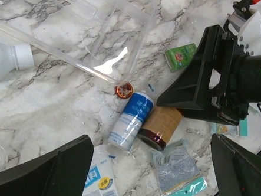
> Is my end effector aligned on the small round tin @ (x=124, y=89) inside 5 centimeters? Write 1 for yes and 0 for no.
0
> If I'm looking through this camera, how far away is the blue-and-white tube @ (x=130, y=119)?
Depth: 31.0 centimeters.
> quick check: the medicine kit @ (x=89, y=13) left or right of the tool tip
Confirmed: left.
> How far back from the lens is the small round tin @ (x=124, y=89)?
Estimated at 33.6 centimeters.
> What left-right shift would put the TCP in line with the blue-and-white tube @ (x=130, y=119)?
Maybe 3.5 centimeters to the left.
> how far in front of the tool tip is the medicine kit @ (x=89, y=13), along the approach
23.9 centimeters from the fingertips.
